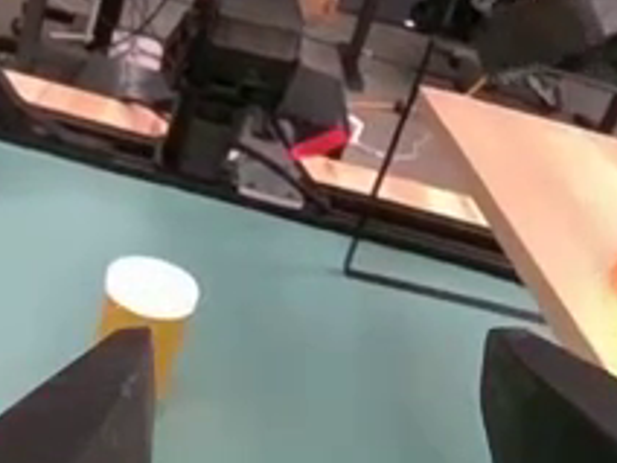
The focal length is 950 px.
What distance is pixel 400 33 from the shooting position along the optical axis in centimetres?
438.0

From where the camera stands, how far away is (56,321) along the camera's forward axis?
0.523 metres

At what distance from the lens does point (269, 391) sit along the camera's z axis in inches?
20.82

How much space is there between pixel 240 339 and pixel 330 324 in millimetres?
74

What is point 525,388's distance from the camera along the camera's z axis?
9.9 cm

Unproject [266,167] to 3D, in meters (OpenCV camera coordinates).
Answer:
(-0.035, -0.051, 0.752)

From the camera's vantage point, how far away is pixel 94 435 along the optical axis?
0.077 metres

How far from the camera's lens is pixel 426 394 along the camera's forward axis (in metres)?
0.577

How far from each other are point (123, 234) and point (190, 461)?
8.78 inches

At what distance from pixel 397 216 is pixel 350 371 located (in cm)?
22.4

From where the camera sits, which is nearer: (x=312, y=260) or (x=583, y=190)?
(x=583, y=190)

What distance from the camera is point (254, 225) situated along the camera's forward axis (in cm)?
71.2

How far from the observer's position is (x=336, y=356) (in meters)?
0.586

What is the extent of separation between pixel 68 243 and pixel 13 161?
0.114m

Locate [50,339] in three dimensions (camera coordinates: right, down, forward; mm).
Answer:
(-139, 58, 507)

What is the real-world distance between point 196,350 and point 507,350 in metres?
0.448

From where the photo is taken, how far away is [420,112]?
2.030 feet

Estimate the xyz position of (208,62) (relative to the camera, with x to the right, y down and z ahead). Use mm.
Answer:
(-71, -118, 665)

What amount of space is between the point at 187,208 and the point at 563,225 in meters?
0.318
